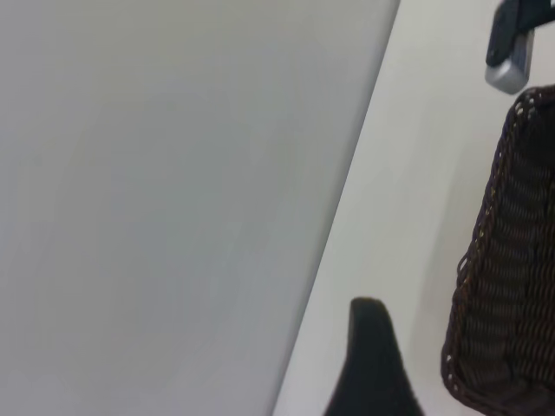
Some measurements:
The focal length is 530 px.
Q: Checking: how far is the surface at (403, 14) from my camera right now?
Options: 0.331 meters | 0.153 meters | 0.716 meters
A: 0.716 meters
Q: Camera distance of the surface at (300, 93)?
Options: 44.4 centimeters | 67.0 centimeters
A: 67.0 centimeters
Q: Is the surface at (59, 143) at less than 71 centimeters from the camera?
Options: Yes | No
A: Yes
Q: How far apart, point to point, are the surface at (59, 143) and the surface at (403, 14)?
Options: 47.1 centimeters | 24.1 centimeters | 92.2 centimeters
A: 47.1 centimeters
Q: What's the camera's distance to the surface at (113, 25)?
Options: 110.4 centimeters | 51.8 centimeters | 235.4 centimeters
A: 51.8 centimeters
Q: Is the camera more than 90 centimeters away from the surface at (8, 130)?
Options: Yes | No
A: No
